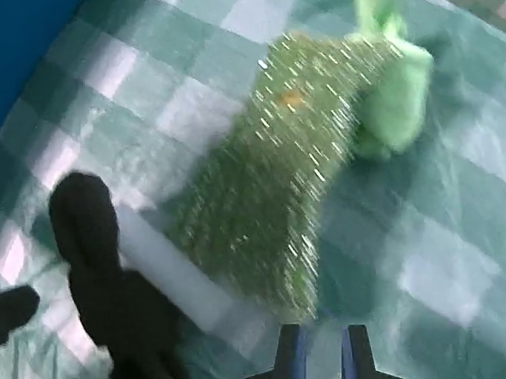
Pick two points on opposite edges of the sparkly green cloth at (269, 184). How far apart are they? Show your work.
Real size ~ 10.5 cm
Edge pixels: (235, 290), (318, 38)
Size in pixels = sqrt((318 - 235)**2 + (290 - 38)**2) = 265 px
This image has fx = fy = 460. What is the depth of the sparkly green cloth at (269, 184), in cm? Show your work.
Depth = focal length * real size / size in pixels = 460 * 10.5 / 265 = 18.2 cm
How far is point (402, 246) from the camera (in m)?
0.18
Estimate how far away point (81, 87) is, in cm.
21.9
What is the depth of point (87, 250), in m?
0.16
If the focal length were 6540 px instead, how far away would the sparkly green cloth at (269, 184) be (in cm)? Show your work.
Depth = focal length * real size / size in pixels = 6540 * 10.5 / 265 = 259.1 cm
